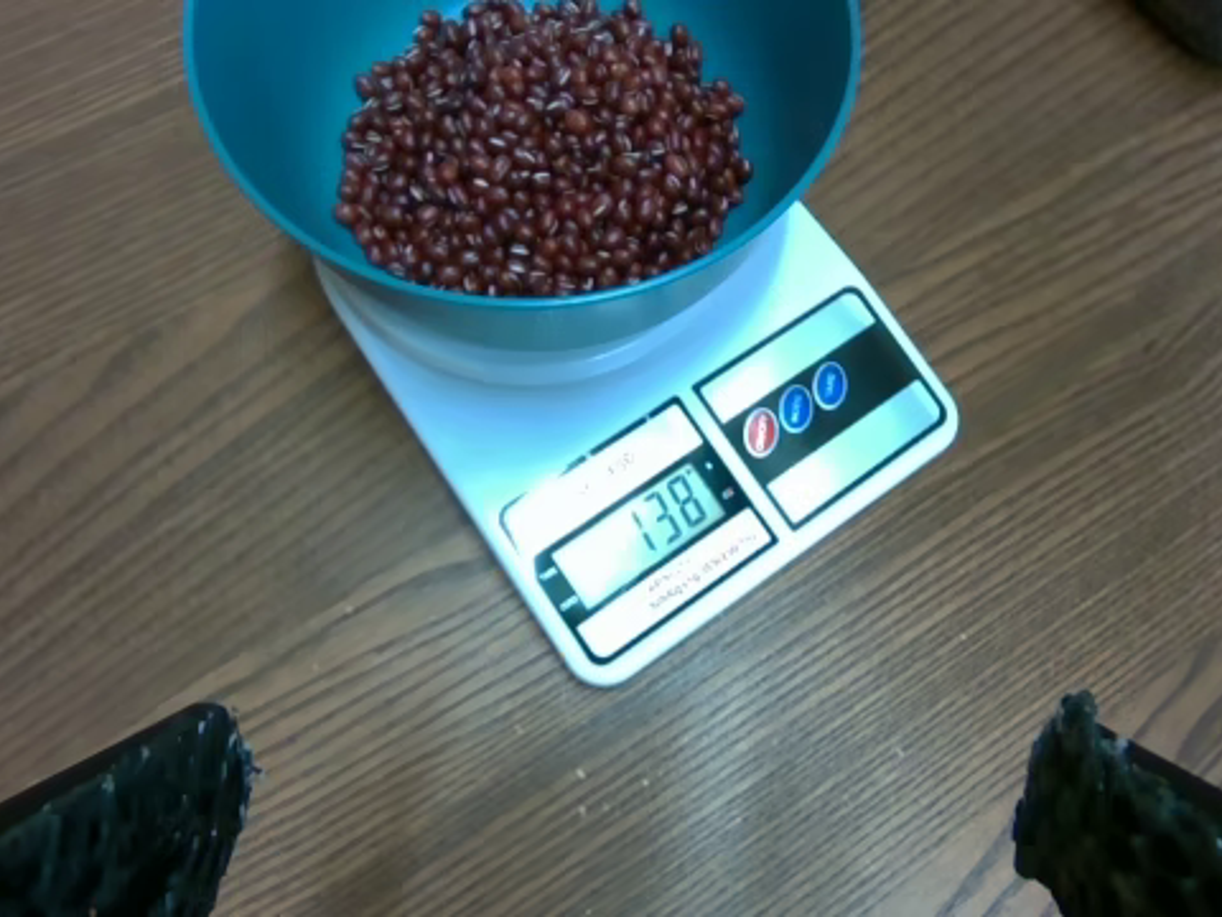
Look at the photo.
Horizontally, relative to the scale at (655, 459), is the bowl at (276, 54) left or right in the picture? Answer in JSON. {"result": "left"}
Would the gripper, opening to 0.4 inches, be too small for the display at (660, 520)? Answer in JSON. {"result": true}
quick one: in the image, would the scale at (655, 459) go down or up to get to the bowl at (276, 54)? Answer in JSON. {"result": "up"}
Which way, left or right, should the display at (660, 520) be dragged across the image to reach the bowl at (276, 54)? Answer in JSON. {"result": "left"}
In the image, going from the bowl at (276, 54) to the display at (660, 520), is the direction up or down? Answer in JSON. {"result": "down"}
